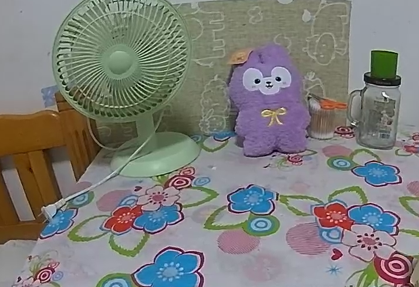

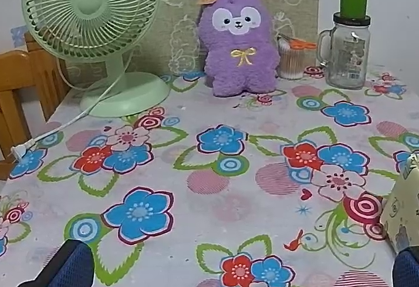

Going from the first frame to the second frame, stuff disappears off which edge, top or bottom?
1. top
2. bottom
1.
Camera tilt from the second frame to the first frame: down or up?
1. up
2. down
1.
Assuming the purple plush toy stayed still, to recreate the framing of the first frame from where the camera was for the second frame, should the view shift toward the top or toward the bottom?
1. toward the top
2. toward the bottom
1.
